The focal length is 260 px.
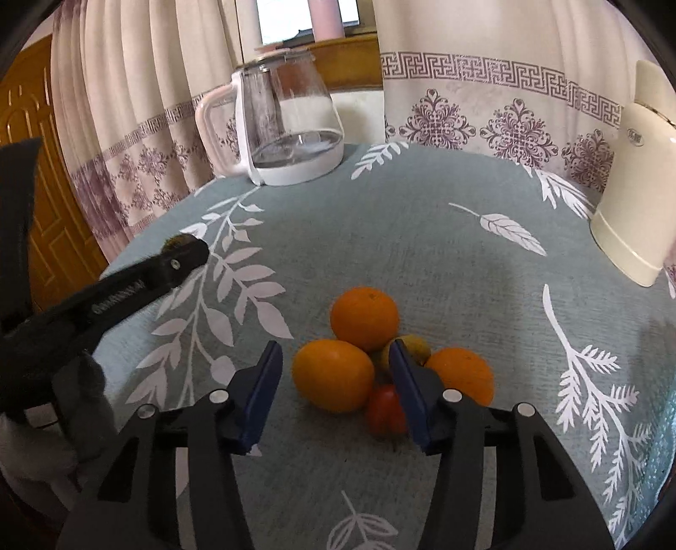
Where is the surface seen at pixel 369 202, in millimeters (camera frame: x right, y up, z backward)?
(36, 82, -267)

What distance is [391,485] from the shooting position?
9.6 cm

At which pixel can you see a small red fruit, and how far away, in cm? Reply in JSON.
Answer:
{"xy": [383, 413], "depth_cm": 10.8}

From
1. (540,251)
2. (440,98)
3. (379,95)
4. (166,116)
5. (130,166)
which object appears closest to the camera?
(540,251)

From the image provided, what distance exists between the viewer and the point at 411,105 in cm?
35.1

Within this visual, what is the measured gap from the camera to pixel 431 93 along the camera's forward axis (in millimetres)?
339

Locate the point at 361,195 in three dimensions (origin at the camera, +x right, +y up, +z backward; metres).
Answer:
(0.029, 0.094, -0.281)

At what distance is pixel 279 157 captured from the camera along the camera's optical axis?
326 millimetres

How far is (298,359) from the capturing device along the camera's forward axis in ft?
0.411

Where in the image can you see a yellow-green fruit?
(412, 344)

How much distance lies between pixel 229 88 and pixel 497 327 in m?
0.378

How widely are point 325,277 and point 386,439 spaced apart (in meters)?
0.125

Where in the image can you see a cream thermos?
(634,181)

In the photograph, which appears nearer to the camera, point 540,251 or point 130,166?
point 540,251

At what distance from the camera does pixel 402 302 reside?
17.3 centimetres

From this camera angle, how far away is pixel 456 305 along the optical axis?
163mm

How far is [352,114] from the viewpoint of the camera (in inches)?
18.18

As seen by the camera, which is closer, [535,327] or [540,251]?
[535,327]

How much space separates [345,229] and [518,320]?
16.7 centimetres

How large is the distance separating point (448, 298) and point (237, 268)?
17.8 centimetres
